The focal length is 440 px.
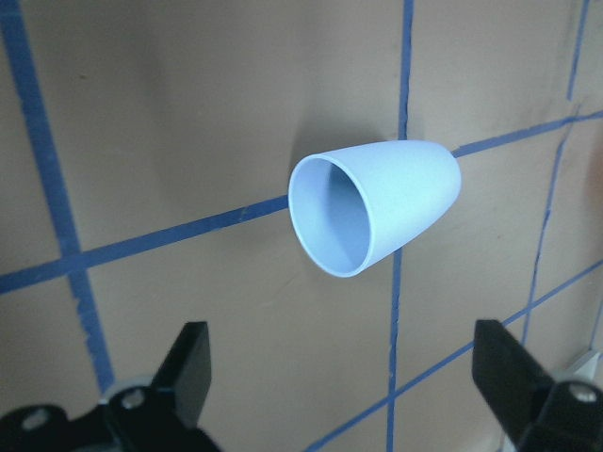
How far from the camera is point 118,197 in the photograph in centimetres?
23.7

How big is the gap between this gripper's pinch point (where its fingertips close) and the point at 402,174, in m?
0.13

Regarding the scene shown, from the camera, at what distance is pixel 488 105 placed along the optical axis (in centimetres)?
39.1

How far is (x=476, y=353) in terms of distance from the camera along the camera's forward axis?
14.3cm

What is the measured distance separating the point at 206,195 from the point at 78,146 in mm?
74

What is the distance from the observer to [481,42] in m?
0.36

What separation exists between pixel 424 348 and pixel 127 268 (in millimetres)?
316

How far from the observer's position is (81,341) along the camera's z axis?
24.9 centimetres

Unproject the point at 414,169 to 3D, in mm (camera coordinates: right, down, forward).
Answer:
(65, -34, 273)

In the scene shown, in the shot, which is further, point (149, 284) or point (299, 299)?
point (299, 299)

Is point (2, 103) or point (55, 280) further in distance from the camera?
point (55, 280)

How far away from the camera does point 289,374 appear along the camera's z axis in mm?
352

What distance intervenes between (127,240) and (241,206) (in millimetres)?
71

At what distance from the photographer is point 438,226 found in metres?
0.40

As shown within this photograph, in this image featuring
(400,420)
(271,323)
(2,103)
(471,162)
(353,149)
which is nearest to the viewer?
(2,103)

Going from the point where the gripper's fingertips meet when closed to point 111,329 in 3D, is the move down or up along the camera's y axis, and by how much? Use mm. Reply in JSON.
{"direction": "down", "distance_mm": 22}

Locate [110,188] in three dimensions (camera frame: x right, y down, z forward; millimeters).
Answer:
(-105, -19, 234)

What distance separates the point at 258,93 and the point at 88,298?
0.501ft

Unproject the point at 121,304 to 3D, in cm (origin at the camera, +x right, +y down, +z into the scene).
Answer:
(-10.9, 4.7, 25.6)

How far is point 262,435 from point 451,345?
0.767ft

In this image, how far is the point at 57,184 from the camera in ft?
0.72

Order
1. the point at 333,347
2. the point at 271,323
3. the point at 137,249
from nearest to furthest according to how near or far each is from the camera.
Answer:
the point at 137,249 → the point at 271,323 → the point at 333,347

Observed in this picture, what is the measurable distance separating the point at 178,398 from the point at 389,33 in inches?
10.95

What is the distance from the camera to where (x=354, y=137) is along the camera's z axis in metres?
0.32

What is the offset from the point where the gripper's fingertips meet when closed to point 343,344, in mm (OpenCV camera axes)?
(18, 64, 218)

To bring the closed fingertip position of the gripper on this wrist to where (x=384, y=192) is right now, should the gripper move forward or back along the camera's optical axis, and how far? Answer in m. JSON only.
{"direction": "forward", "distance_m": 0.092}

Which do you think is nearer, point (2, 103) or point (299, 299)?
point (2, 103)
